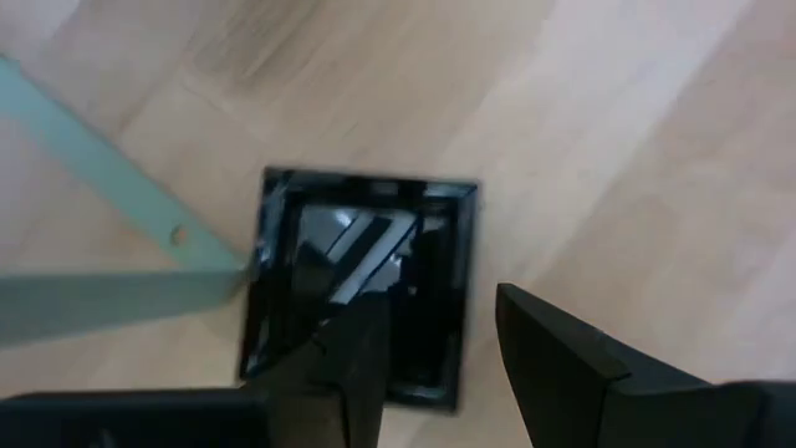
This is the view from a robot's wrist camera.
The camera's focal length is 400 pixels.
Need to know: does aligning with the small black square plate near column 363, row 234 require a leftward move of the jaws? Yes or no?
Yes
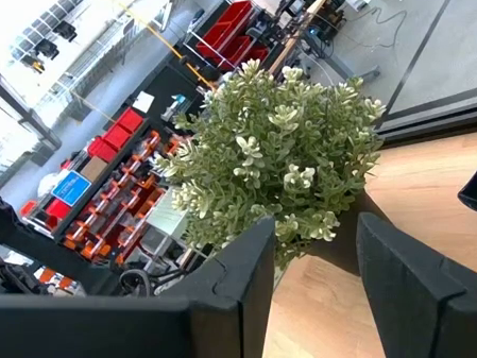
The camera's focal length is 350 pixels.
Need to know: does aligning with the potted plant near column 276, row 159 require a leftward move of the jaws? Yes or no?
Yes
